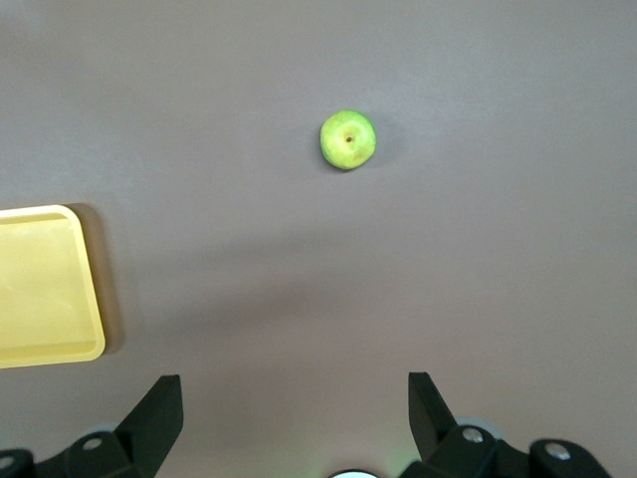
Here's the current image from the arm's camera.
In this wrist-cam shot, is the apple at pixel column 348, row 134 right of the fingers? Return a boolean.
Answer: True
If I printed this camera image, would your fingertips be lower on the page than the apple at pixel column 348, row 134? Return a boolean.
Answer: True
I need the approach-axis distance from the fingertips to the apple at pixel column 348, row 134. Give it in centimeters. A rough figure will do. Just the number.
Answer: 38
